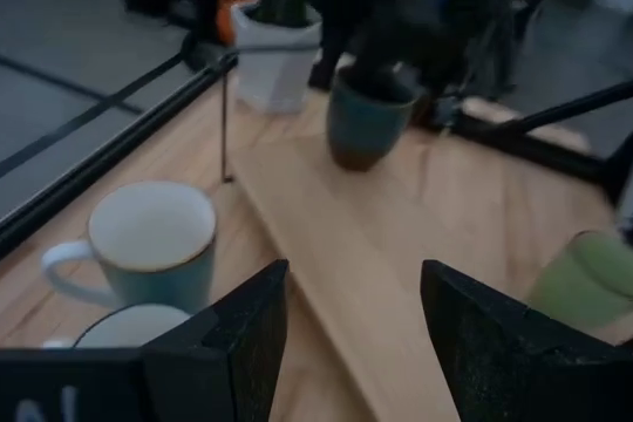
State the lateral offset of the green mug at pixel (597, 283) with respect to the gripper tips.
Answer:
Right: 25.5 centimetres
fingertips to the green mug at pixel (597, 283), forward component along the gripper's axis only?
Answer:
Approximately 23.0 centimetres
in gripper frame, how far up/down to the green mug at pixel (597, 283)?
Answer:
Down: 13.5 centimetres
